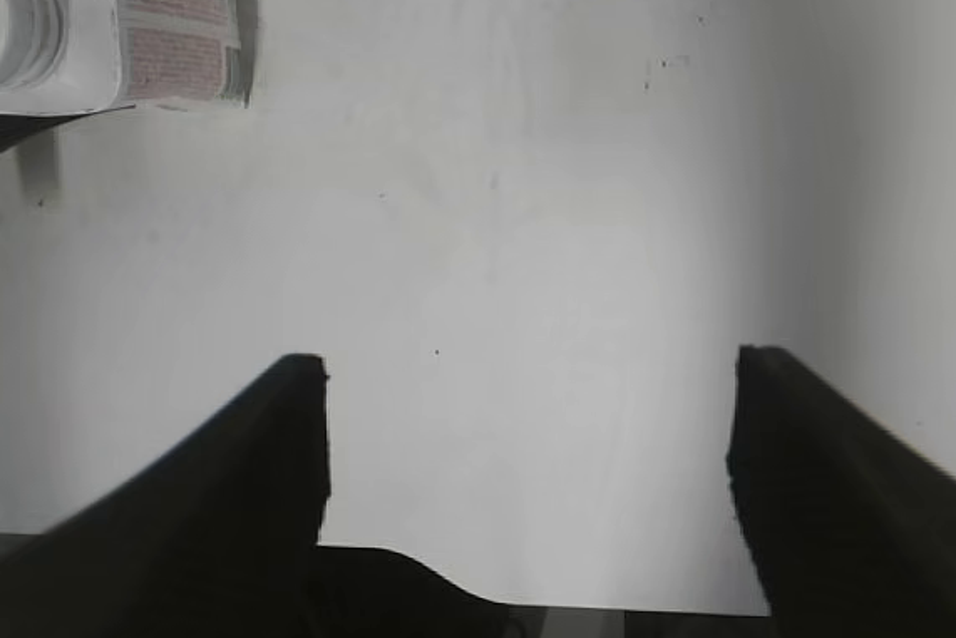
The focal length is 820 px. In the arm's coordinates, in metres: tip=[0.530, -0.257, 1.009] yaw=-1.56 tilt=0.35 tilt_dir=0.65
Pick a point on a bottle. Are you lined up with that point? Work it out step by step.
Bottle: pixel (106, 30)
Where the gripper would land: (637, 222)
Error right in the image ≈ -0.162 m
Error up in the image ≈ 0.070 m
Image right, in the arm's axes = (cos(yaw), sin(yaw)) = (cos(-1.56), sin(-1.56)) = (0.011, -1.000)
Image up, in the arm's axes = (-sin(yaw), cos(yaw)) = (1.000, 0.011)
Move = error right · image right + error up · image up = -0.162 · (0.011, -1.000) + 0.070 · (1.000, 0.011) = (0.068, 0.163) m
Goal = tip + move = (0.530, -0.257) + (0.068, 0.163) = (0.598, -0.094) m
Length of the move = √(0.068² + 0.163²) = 0.177 m
Lined up (within 0.02 m)? 0.177 ≥ 0.02, so no
